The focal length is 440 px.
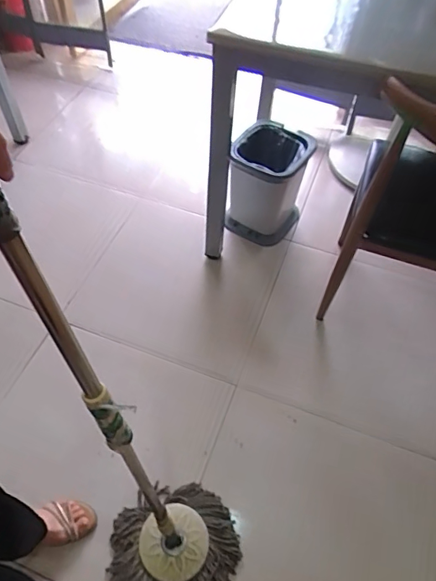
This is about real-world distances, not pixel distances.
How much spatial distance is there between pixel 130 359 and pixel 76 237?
62.3 centimetres

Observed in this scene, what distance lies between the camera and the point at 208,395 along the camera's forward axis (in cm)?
120.2

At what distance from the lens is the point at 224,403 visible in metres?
1.18

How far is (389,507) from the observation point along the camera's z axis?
1.13 metres

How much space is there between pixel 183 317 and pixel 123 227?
0.40 m

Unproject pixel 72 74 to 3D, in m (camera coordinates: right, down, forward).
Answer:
(-0.655, -0.968, 1.943)

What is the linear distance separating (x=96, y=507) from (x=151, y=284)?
769mm

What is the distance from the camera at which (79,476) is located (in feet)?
3.57

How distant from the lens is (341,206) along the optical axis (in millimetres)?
1575

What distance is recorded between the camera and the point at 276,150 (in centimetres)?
132.9

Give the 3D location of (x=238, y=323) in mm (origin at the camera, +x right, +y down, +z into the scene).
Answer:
(68, 109, 1438)

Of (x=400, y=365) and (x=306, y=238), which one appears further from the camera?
(x=306, y=238)

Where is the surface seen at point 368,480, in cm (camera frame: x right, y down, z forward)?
(39.0, 49.3, 114.1)

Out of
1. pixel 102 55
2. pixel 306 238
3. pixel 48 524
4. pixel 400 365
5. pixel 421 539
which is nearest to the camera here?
pixel 48 524

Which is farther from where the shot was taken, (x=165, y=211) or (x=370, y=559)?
(x=165, y=211)

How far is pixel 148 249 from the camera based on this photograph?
5.151 ft

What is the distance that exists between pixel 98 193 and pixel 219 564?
1.27 metres

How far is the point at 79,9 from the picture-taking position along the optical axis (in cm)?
186.3

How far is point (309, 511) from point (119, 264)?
3.345ft

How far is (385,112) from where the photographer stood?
163.6 cm

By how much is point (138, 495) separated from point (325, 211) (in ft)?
3.62

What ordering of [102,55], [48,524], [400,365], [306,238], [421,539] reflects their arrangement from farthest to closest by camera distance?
[102,55], [306,238], [400,365], [421,539], [48,524]

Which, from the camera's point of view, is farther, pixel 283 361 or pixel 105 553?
pixel 283 361
